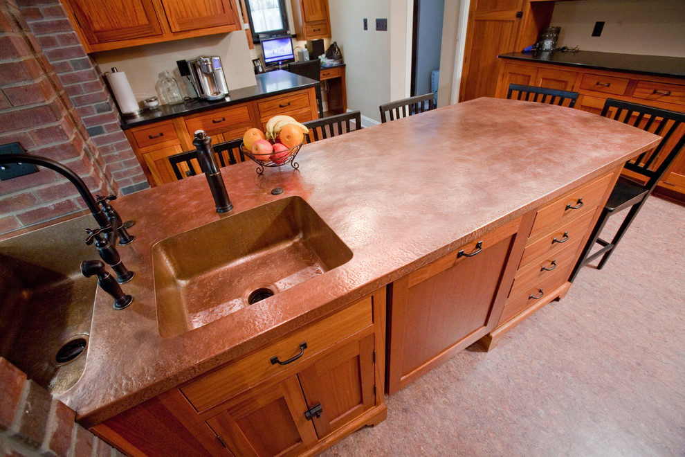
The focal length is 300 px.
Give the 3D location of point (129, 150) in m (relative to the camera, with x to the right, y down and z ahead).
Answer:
(-1.63, -0.60, 2.31)

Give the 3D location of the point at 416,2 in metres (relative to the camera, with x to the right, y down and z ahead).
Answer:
(1.01, -3.08, 4.12)

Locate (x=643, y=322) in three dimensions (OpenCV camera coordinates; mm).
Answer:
(1665, 519, 1674)

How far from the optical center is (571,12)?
2.99 meters

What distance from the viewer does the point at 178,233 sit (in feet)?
3.36

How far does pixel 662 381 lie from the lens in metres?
1.43

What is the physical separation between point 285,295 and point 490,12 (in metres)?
3.92

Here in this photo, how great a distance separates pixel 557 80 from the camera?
280 cm

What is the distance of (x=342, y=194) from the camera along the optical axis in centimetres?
114

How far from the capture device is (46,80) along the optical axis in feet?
4.64

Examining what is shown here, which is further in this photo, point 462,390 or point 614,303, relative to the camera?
point 614,303

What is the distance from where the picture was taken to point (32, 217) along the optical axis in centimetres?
136

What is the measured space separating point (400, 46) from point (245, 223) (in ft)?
10.8

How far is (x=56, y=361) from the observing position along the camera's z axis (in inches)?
31.1

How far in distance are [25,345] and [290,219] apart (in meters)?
0.85

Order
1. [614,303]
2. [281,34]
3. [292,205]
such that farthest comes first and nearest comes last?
[281,34], [614,303], [292,205]

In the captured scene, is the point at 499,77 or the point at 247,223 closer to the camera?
the point at 247,223

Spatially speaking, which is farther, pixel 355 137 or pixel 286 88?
pixel 286 88

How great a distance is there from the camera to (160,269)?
0.95 metres

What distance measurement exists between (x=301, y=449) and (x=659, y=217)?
3.03m

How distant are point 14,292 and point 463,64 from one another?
436 cm

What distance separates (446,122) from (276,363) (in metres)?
1.51

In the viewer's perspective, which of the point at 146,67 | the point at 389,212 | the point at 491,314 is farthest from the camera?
the point at 146,67
